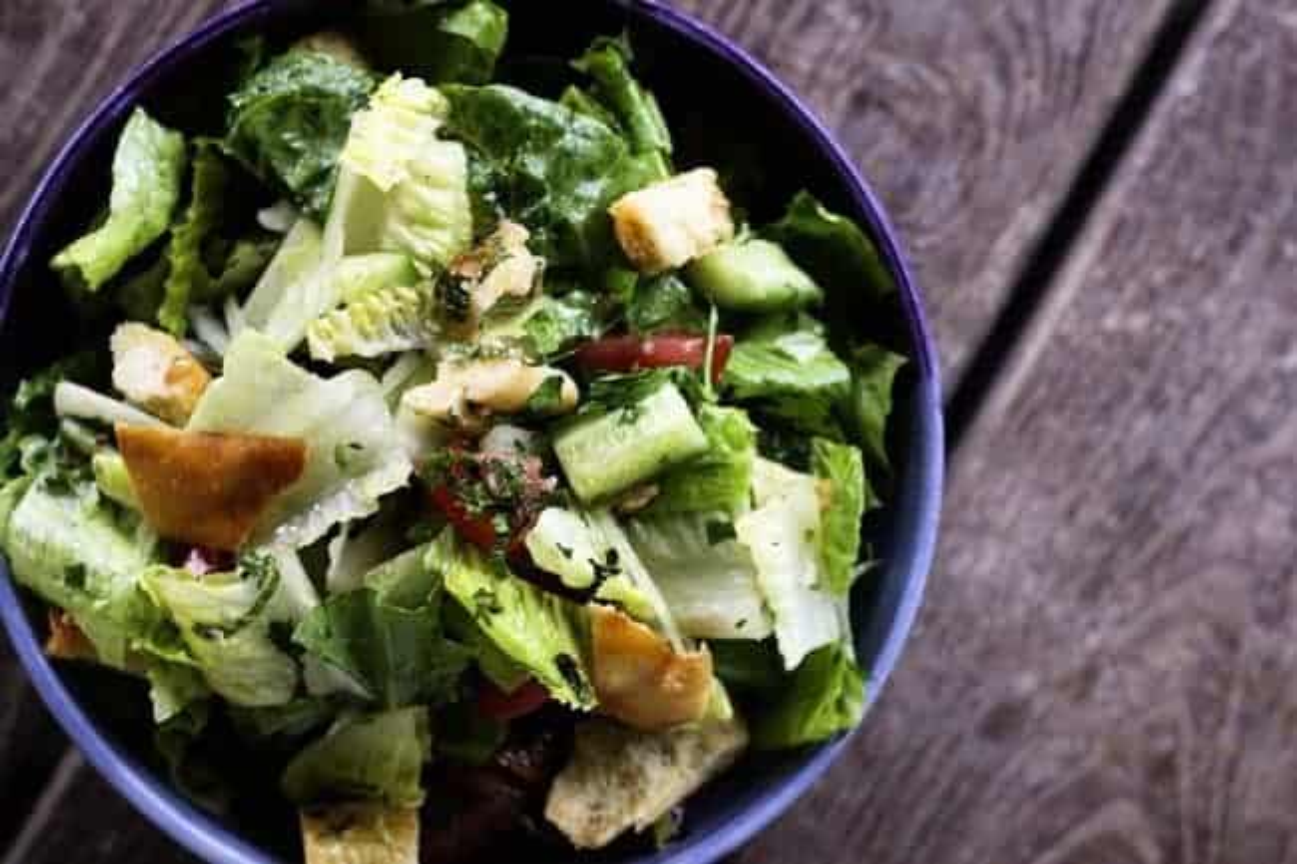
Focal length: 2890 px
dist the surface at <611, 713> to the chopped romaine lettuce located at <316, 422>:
0.084 m.
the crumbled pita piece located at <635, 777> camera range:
0.582 m.
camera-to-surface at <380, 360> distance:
0.565 m.
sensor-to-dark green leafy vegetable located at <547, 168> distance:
0.578 m.
